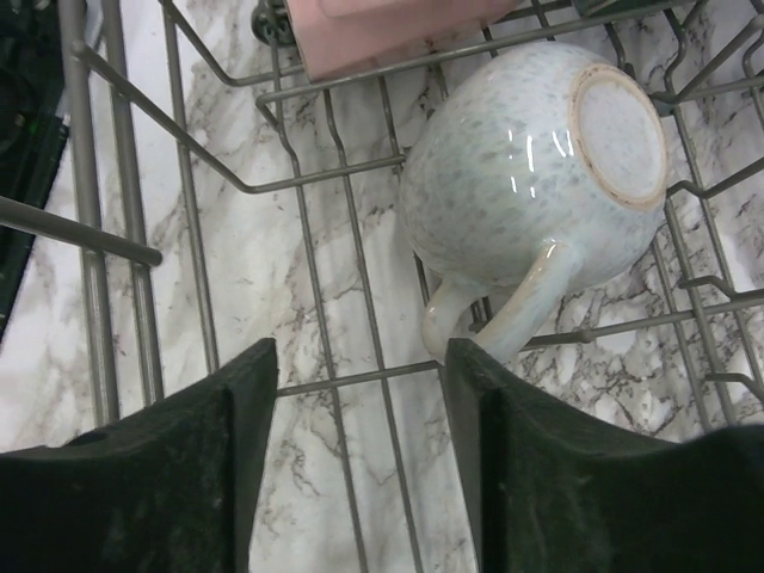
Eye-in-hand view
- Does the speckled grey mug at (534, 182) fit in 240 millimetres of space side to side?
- Yes
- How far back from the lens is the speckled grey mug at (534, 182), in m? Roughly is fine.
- About 0.15 metres.
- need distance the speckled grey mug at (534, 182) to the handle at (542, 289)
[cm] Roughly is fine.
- About 3 centimetres, straight-line.
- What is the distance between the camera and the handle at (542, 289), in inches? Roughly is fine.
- It's 6 inches away.
